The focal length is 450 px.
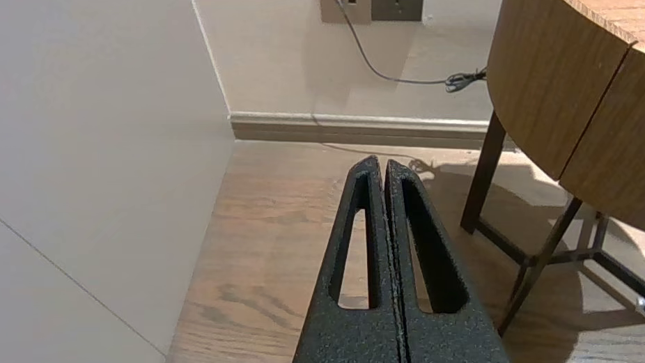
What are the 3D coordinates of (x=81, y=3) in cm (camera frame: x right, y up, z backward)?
(-26.9, 20.0, -52.1)

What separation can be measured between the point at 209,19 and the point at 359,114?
0.349 m

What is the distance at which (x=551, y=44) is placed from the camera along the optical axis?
1.130 feet

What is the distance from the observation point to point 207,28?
0.837 metres

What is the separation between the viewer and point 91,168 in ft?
1.813

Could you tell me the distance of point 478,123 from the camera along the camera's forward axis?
93.4 centimetres

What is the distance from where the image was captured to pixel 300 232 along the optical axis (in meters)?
0.893

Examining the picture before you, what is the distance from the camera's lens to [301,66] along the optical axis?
88.2 cm

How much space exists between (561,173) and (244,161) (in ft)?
2.427

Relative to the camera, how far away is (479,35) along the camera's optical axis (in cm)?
77.2

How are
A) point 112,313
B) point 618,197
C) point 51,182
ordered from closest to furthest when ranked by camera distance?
1. point 618,197
2. point 51,182
3. point 112,313

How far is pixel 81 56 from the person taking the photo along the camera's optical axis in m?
0.525

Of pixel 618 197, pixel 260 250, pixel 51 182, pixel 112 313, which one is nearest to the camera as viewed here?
pixel 618 197

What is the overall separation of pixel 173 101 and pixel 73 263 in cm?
31.8

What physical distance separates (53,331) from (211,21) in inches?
22.05

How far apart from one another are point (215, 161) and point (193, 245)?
0.599 feet

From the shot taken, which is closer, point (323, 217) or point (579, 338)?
point (579, 338)

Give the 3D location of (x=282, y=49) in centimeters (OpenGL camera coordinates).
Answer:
(-7.4, 24.5, -85.3)

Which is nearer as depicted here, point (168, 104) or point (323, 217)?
point (168, 104)

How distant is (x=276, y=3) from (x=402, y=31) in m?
0.220

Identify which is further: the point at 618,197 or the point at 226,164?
the point at 226,164

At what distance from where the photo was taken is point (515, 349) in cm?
72.5

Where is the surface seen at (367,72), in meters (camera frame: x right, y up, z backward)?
(0.087, 0.210, -0.870)
